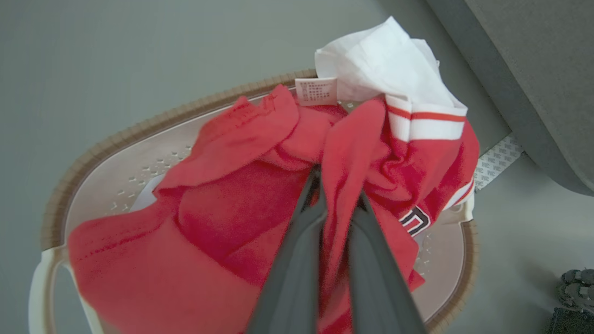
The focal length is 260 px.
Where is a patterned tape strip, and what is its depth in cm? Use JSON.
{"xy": [498, 160], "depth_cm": 41.3}
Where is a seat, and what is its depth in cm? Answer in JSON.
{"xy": [577, 51], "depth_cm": 26.1}
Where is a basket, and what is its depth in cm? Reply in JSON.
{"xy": [143, 131], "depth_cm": 19.1}
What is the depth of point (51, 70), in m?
0.310
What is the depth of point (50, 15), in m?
0.321
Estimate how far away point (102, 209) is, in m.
0.205
